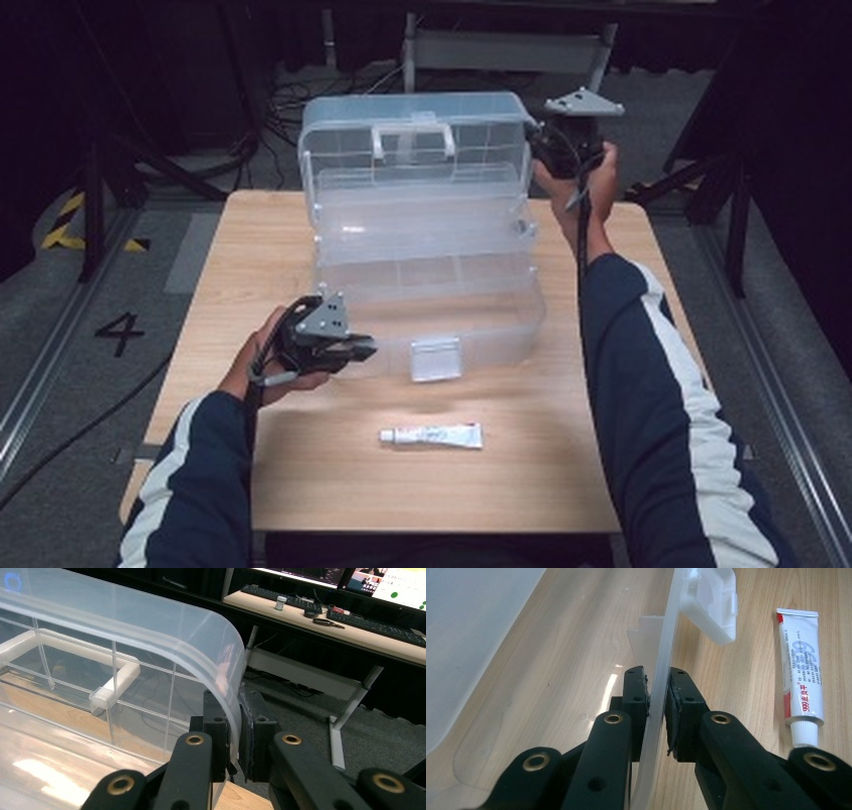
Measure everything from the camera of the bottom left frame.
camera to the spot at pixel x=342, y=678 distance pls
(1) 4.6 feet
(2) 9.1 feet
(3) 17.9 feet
1

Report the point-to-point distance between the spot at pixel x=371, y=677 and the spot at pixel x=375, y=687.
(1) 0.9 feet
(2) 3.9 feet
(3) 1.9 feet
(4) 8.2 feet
3

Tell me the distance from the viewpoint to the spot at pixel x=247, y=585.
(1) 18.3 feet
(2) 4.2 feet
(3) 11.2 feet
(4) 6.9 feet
2

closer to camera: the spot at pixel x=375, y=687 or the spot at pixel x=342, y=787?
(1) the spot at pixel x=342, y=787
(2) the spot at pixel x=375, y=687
1

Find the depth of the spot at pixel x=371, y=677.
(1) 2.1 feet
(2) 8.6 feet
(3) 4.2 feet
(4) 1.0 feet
3

